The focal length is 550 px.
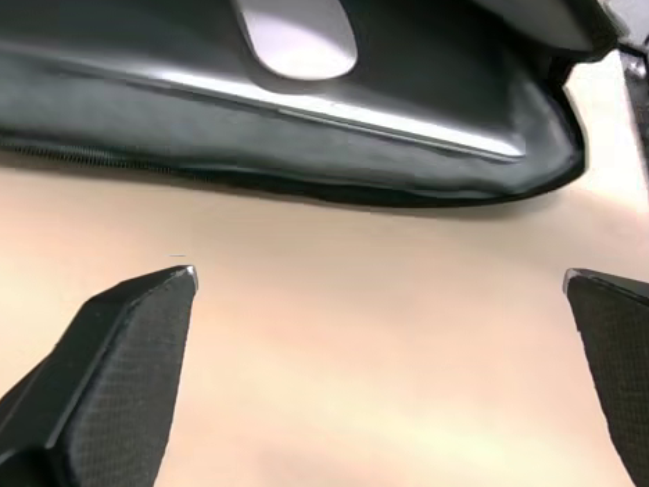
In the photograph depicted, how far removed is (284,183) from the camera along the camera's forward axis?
234 millimetres

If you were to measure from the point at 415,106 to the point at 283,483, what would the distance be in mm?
182

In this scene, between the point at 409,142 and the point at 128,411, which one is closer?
the point at 128,411

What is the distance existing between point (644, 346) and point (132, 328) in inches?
2.85

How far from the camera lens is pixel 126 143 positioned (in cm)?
21.4

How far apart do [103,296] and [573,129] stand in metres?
0.28

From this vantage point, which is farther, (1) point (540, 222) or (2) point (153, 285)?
(1) point (540, 222)

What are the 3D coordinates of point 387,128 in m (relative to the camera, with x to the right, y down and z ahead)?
(0.029, -0.053, 0.251)

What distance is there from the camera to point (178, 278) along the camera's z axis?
0.300 ft

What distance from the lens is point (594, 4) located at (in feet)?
0.84

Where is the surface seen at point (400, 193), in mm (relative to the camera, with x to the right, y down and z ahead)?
(34, -23, 248)

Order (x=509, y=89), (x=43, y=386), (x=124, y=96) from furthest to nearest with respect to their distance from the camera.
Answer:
(x=509, y=89)
(x=124, y=96)
(x=43, y=386)

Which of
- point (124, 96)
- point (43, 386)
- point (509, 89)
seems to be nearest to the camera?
point (43, 386)

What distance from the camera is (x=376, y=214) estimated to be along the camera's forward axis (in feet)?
0.82

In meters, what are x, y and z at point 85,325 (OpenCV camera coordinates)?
(-0.031, 0.011, 0.072)

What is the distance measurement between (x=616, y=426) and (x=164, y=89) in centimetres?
20.2

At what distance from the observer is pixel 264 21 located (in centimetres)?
25.6

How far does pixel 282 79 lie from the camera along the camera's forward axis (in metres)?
0.25

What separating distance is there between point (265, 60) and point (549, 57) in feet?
0.55

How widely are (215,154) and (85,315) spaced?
0.519 feet

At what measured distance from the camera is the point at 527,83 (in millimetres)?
301

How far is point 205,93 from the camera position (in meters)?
0.23

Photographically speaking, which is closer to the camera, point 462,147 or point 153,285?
point 153,285
